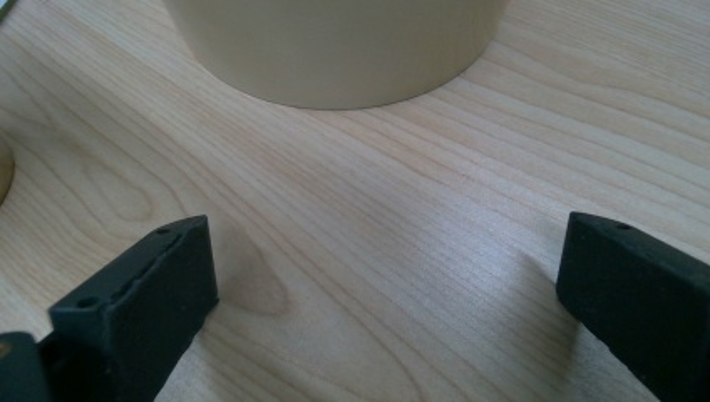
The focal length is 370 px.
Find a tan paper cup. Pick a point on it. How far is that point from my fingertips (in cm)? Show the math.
Where the fingertips would meet: at (383, 222), depth ≈ 11.2 cm
Tan paper cup: at (312, 54), depth ≈ 10.4 cm
Ahead = object depth - fingertip depth = 10.4 - 11.2 = -0.8 cm
Right of the fingertips ≈ -2.1 cm
Down from the fingertips ≈ -4.9 cm
Straight-line distance = sqrt(ahead^2 + right^2 + down^2) = sqrt((-0.8)^2 + (-2.1)^2 + (-4.9)^2) = 5.4 cm
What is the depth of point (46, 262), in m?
0.100
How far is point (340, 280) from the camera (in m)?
0.098
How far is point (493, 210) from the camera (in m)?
0.108
